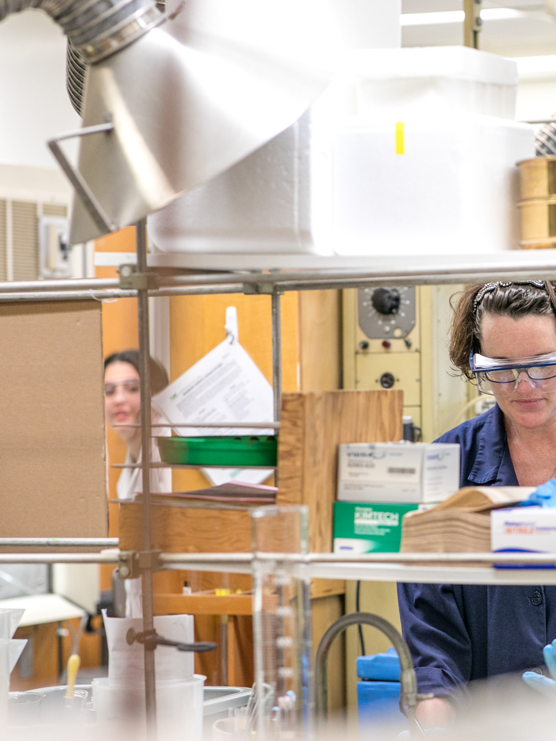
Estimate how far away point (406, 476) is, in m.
3.100
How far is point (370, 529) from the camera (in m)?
3.096
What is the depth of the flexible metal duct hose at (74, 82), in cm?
358.2
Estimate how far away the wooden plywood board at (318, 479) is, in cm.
308.4
